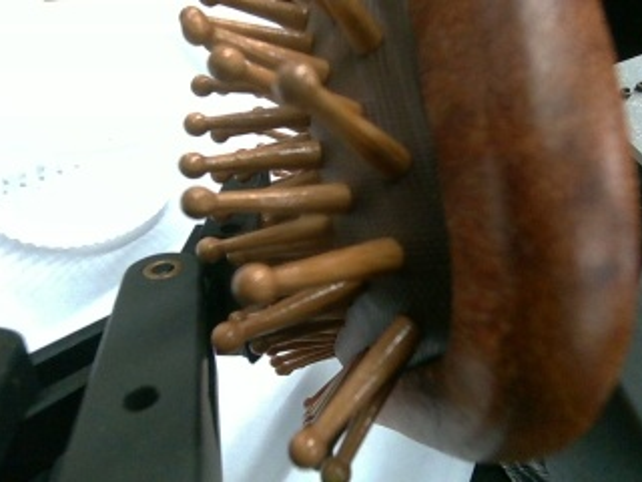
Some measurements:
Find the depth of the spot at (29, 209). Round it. 25 cm
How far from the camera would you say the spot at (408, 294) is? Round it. 7 cm
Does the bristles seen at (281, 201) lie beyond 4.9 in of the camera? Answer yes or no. no
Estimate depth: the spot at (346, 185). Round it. 8 cm
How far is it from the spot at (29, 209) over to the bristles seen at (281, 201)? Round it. 24 cm
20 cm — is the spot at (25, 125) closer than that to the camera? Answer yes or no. no
